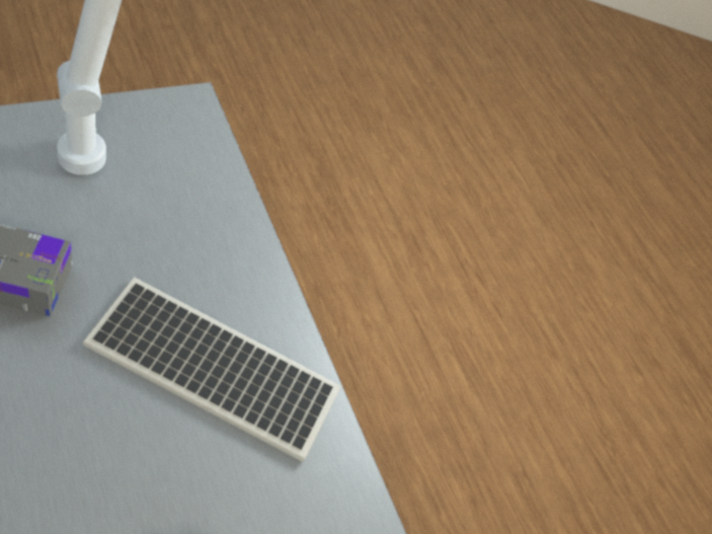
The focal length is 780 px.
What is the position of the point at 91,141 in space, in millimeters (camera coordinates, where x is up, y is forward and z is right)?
(202, 1248, -425)

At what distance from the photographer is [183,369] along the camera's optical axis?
112.5cm

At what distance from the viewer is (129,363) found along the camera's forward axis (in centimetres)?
111.2

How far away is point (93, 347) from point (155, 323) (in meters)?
0.093

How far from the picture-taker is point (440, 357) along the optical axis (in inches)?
81.98

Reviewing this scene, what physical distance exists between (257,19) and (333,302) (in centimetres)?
111.6

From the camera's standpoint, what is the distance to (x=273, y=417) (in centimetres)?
112.3

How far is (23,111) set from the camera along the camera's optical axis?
1.323 metres

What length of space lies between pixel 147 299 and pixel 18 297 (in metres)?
0.178

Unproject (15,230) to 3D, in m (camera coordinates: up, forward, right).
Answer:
(0.053, 1.122, -0.492)

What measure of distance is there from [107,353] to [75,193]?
0.302 m

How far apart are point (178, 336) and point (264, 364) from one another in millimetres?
133

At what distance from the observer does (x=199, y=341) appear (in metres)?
1.158

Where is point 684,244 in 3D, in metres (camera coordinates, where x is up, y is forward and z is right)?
(0.073, 2.563, 1.078)

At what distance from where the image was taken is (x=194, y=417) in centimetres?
110.8

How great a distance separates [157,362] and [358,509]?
13.89 inches

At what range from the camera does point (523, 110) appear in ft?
8.947

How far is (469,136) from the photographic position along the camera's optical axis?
8.481ft
